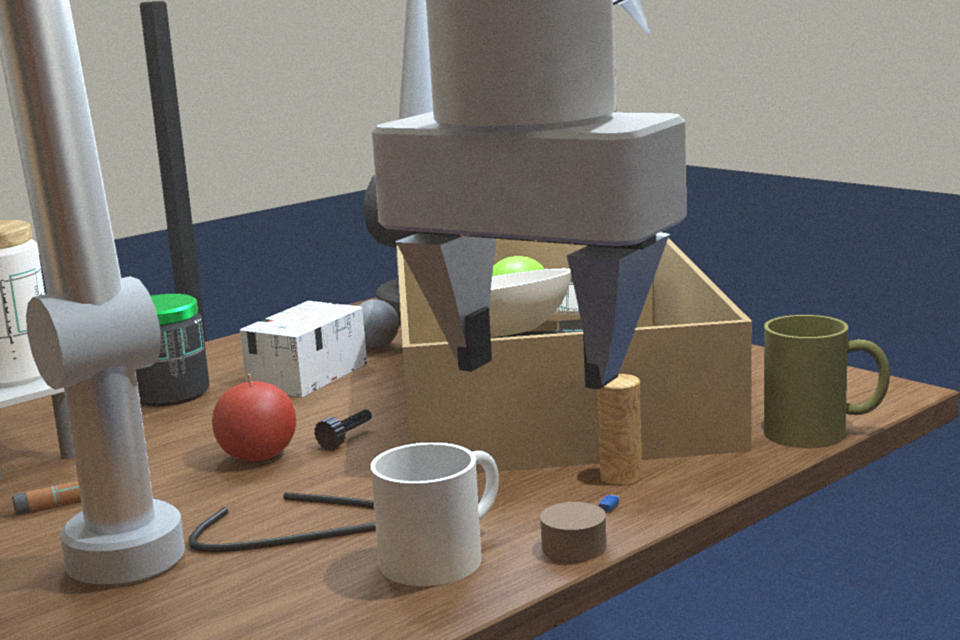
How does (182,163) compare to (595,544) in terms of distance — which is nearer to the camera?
(595,544)

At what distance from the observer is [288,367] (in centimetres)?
135.5

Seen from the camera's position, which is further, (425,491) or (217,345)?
(217,345)

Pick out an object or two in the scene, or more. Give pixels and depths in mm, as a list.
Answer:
- box [305,347]: 1354 mm
- ball [379,323]: 1481 mm

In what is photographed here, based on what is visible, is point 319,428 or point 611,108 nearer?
point 611,108

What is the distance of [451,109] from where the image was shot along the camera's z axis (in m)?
0.495

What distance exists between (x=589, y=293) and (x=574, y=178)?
0.048 metres

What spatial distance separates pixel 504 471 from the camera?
1.137m

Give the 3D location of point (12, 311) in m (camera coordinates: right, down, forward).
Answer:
(-0.420, -0.008, 1.169)

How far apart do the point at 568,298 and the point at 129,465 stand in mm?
571

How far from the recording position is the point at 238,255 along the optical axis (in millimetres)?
5295

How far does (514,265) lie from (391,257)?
3.787 metres

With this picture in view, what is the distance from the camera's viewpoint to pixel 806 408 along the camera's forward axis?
113.9 centimetres

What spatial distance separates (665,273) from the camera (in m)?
1.441

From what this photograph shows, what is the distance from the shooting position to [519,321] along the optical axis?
120.3 centimetres

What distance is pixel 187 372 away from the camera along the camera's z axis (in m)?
1.351

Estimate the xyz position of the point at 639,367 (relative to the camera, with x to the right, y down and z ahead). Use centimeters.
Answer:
(13.7, 4.1, 112.0)

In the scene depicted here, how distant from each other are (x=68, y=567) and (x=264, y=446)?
23.2cm
